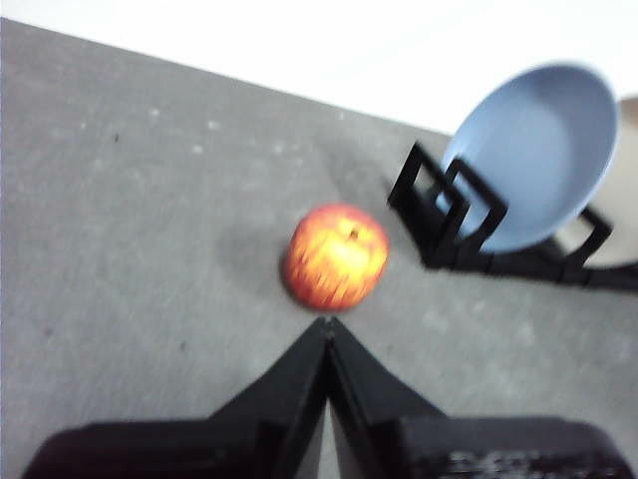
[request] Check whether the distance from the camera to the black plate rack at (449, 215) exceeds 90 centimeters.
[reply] No
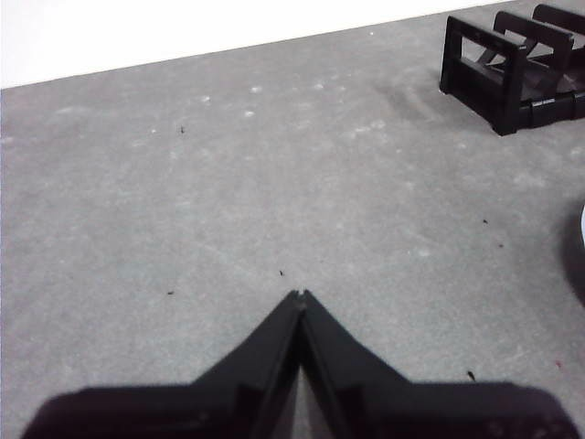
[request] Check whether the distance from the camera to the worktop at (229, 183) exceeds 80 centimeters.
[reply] No
